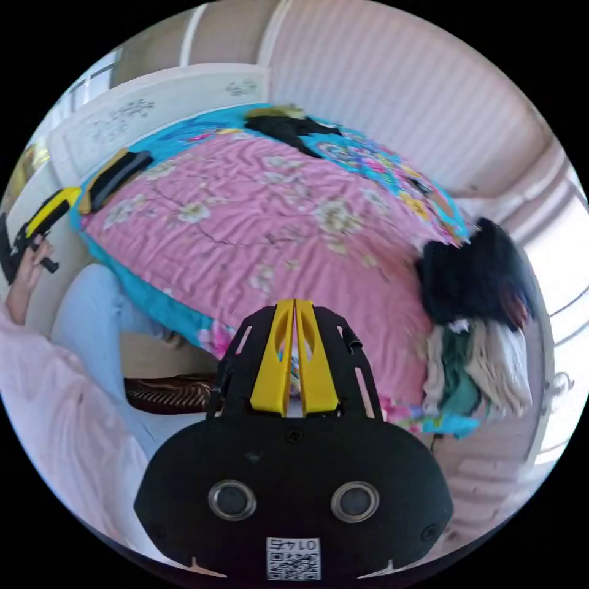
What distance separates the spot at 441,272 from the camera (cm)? 39.2 cm
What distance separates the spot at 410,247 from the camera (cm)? 53.2 cm
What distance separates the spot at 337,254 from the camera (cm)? 43.7 cm
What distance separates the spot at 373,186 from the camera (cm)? 65.4 cm
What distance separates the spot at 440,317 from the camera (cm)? 40.2 cm
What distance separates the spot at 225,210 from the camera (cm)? 41.3 cm
